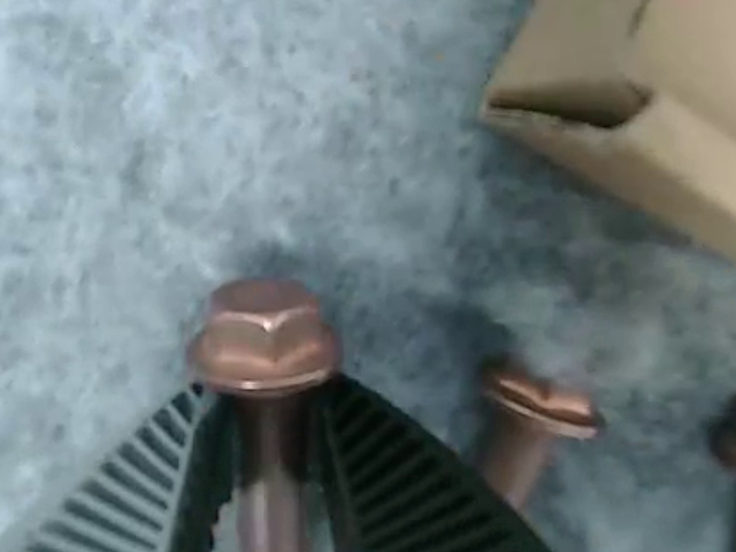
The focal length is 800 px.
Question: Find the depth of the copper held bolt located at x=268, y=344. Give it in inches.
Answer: 4.0 in

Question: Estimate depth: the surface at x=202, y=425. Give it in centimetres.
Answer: 10.4 cm

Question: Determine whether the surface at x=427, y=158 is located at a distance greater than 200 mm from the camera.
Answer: no

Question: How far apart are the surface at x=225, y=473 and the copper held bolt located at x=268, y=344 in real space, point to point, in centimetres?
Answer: 2.2 cm

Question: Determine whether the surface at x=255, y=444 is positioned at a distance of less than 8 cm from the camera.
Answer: no

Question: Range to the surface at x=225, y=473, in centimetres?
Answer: 11.0 cm

